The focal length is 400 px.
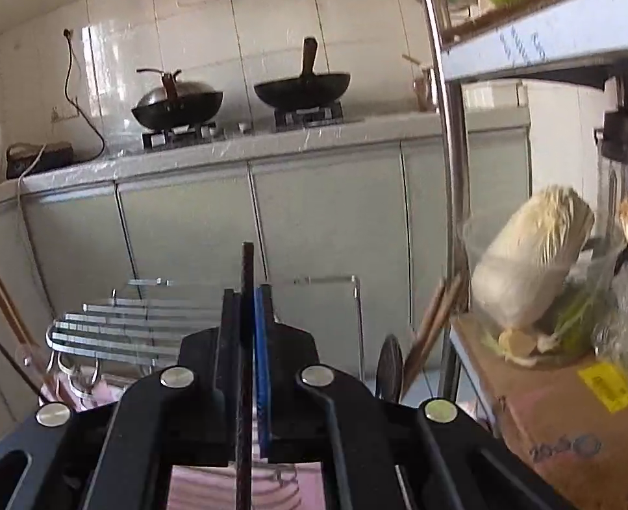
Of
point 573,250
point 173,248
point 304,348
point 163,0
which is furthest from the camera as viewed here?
point 163,0

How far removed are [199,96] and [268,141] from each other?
343 millimetres

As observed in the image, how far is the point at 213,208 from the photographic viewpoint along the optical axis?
102.2cm

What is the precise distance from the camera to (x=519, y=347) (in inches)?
17.23

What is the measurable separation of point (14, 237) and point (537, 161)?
1.54 meters

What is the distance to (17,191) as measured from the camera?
989 millimetres

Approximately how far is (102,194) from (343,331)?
0.80 metres

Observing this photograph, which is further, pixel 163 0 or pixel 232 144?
pixel 163 0

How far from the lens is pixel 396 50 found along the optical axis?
1.36 metres

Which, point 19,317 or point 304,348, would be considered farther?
point 19,317

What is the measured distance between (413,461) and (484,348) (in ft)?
1.56

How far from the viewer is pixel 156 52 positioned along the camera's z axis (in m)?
1.36

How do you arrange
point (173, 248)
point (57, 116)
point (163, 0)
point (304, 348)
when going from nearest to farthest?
point (304, 348) → point (173, 248) → point (163, 0) → point (57, 116)

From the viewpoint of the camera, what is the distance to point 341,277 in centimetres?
107.7

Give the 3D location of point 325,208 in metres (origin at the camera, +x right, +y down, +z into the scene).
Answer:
(0.030, -0.118, 1.019)

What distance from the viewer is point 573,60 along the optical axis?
0.681ft

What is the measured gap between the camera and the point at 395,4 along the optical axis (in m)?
1.30

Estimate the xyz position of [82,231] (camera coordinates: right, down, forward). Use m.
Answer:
(-0.687, -0.055, 1.051)

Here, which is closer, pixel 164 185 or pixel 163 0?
pixel 164 185

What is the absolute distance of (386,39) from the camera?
1.35 m

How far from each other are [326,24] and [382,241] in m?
0.88

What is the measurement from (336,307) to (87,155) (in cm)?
124.9

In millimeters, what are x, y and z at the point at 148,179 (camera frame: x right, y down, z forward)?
(-443, -198, 995)
